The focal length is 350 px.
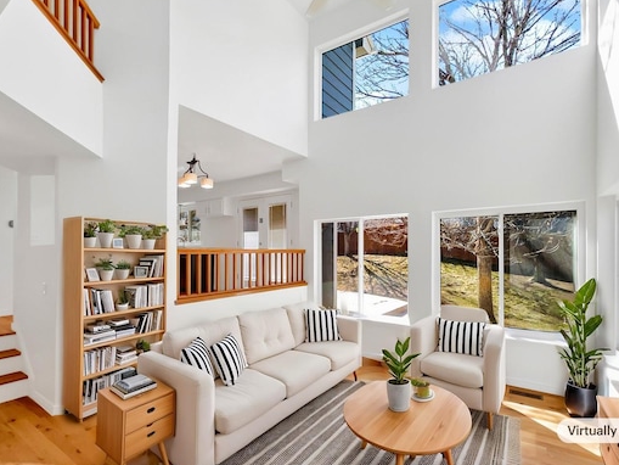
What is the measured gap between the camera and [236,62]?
4.19 metres

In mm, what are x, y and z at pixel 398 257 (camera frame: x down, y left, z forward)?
(332, -1197, 4736)

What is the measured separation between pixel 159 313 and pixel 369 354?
278 centimetres

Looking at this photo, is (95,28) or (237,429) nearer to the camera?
(237,429)

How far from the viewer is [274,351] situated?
3541 mm

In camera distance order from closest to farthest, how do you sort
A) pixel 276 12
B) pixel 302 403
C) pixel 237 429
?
pixel 237 429, pixel 302 403, pixel 276 12

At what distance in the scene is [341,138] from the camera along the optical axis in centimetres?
508

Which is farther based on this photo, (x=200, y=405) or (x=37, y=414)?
(x=37, y=414)

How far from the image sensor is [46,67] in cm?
273

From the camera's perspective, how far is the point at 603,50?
10.2ft

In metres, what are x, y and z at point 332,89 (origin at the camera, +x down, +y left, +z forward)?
(-2.24, -0.36, 5.39)

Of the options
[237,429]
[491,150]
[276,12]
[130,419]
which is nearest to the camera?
[130,419]

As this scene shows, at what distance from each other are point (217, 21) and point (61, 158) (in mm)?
2272

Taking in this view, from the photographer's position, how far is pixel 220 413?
237 cm

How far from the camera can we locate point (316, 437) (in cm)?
282

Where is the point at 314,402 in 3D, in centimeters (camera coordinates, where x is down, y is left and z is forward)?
(162, -5, 341)

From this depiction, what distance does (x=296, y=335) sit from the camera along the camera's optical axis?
3921 millimetres

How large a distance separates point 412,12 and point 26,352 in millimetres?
6060

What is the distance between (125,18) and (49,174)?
187cm

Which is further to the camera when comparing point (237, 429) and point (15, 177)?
point (15, 177)

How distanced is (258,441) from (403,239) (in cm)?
296

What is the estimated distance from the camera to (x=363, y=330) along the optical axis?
16.0ft

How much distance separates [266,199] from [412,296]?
3.44 meters
